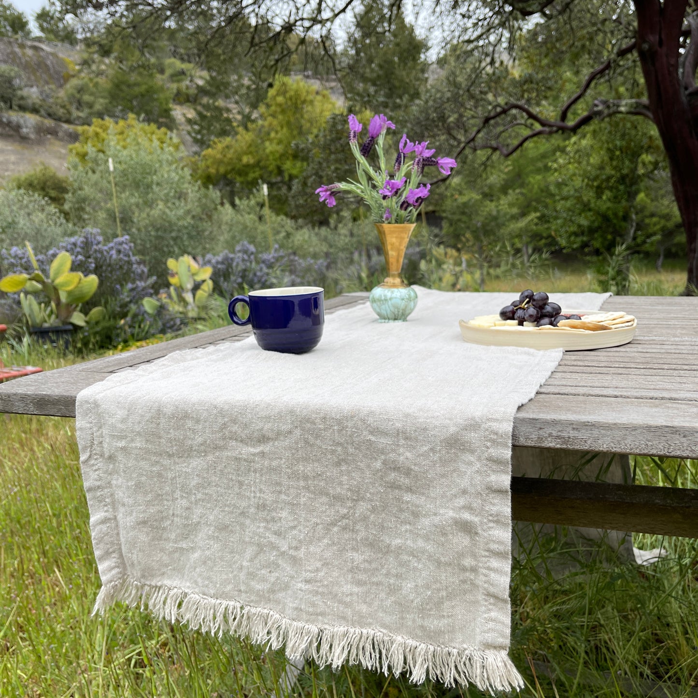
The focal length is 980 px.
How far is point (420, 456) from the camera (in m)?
0.89
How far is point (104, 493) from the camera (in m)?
1.02
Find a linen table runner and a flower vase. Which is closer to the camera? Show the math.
Linen table runner: pixel (324, 488), depth ≈ 93.4 cm
Flower vase: pixel (393, 284), depth ≈ 140.8 cm
Depths: 93.4 < 140.8
Closer: linen table runner
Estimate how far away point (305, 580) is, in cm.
95.5
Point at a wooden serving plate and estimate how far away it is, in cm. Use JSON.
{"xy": [548, 336], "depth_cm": 114.6}
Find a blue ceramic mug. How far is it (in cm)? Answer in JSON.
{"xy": [283, 318], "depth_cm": 113.8}
